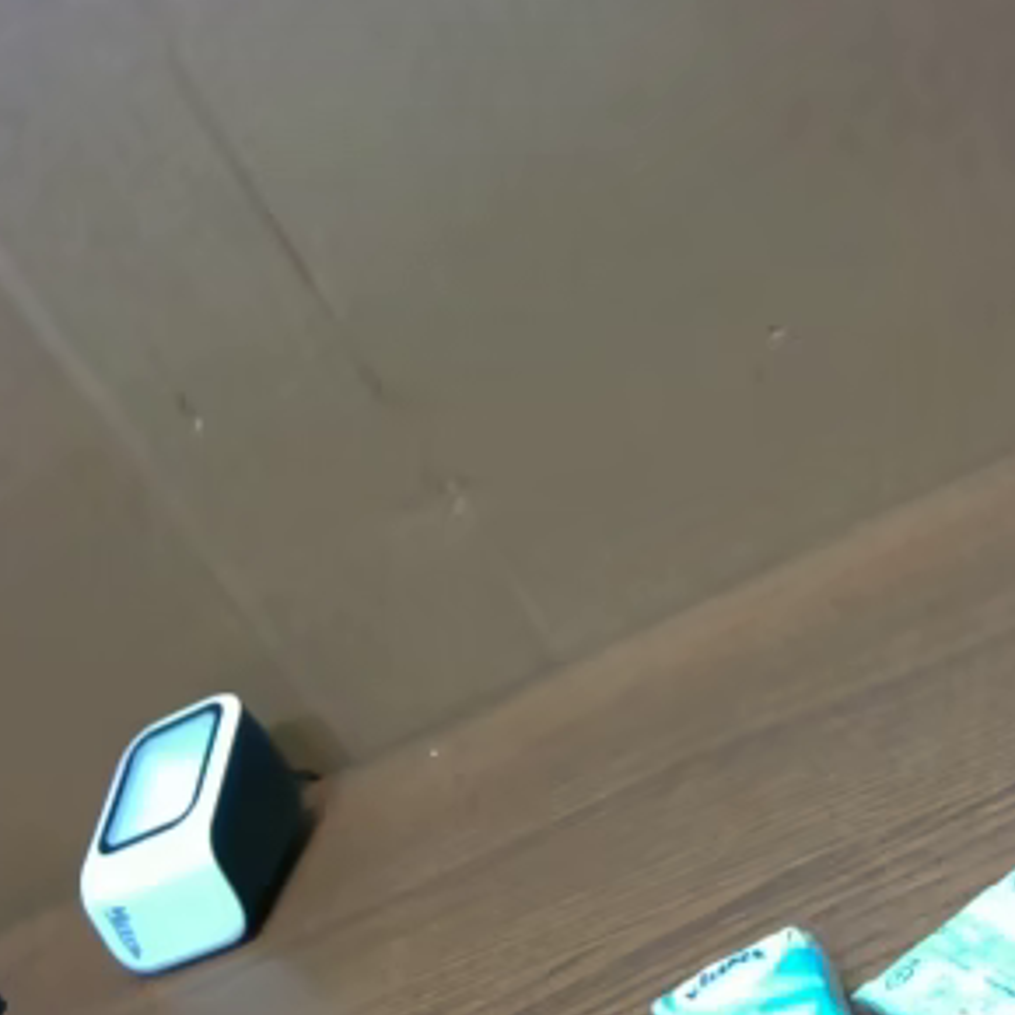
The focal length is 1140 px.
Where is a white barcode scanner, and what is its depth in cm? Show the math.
Position in the image: (197, 841)
Endpoints: (85, 907), (289, 771)
Span in the image = √((289 - 85)² + (907 - 771)²) = 245 px
Physical span ≈ 12.2 cm
Depth = focal length × physical span / span in the image = 1140 × 12.2 / 245 = 56.8 cm
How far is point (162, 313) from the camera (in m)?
0.59
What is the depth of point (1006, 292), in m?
0.56
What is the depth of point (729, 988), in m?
0.33
